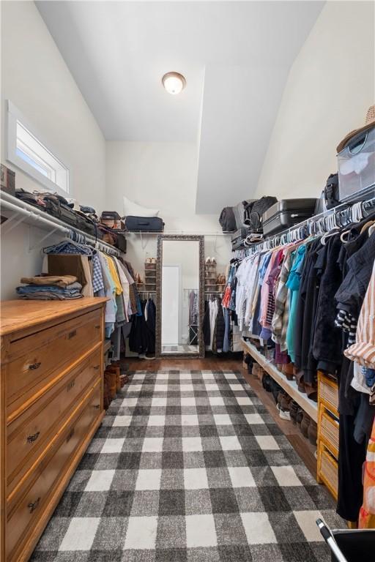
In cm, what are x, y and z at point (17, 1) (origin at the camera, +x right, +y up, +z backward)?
(-120, 198, -163)

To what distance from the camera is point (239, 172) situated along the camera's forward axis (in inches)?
126

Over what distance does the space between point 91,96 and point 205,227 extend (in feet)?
7.21

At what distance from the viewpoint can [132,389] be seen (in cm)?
239

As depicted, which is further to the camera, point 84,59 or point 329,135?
point 84,59

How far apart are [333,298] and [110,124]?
358cm

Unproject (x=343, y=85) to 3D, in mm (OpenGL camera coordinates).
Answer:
(1104, 1390, -1635)

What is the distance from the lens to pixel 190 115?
301cm

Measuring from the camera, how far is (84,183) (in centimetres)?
284

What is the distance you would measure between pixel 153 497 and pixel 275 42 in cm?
359

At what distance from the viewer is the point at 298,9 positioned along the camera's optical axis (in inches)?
73.2

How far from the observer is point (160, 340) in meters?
3.39

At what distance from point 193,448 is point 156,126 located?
373 centimetres

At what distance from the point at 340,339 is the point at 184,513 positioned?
3.68 feet

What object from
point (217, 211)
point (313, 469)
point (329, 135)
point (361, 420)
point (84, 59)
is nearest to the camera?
point (361, 420)

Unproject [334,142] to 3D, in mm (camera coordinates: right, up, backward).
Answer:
(1112, 1051, -1745)

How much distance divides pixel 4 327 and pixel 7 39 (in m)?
1.98

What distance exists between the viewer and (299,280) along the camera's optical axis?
1308 millimetres

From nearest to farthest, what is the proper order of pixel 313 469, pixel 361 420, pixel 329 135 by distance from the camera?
pixel 361 420, pixel 313 469, pixel 329 135

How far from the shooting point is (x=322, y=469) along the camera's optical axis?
1263mm

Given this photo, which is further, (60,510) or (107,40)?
(107,40)

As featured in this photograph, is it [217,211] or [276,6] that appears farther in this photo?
[217,211]

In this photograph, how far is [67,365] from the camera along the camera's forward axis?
1.23 meters
